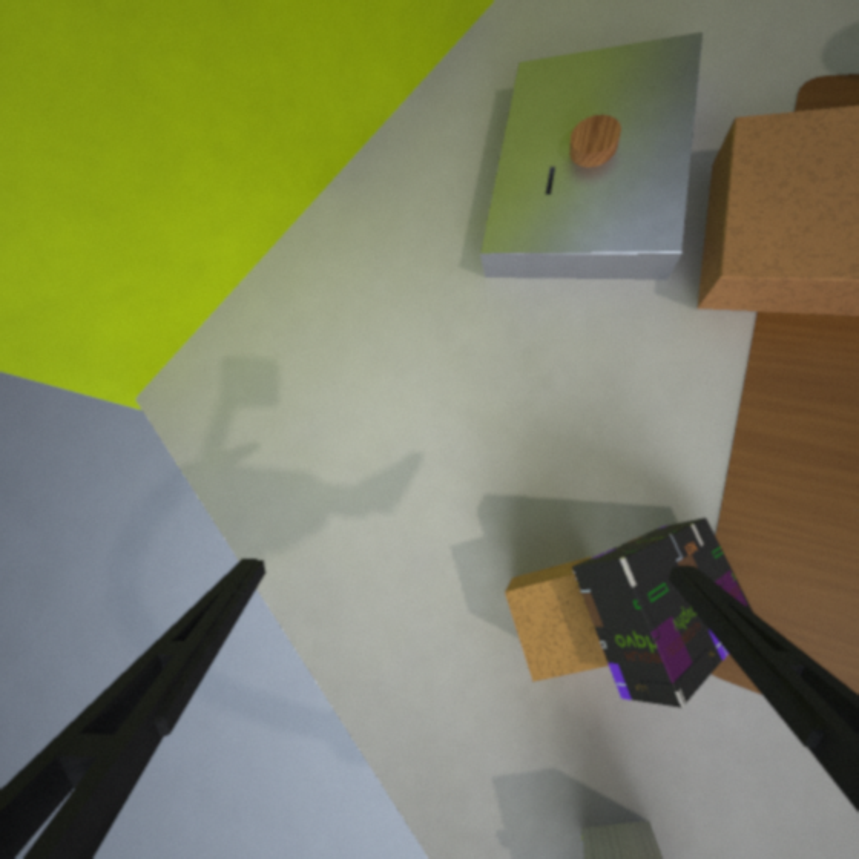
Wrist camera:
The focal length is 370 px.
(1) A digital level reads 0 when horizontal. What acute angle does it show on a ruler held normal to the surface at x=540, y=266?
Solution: 0 deg
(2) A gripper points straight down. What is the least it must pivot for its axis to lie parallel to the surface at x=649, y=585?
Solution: 40 deg
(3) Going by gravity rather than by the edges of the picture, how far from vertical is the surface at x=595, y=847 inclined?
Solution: 0 deg
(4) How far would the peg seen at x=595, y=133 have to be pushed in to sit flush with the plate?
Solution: 1 cm
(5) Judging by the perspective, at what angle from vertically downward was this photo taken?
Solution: 21 deg
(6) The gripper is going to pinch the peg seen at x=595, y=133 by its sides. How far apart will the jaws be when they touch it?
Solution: 3 cm
